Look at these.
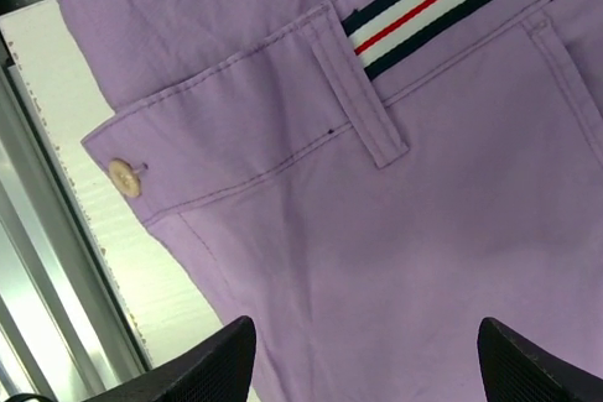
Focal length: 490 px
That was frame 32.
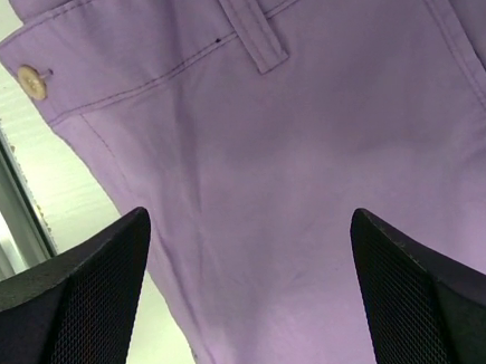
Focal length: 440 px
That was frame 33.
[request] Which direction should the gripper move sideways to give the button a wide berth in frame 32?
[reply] Right
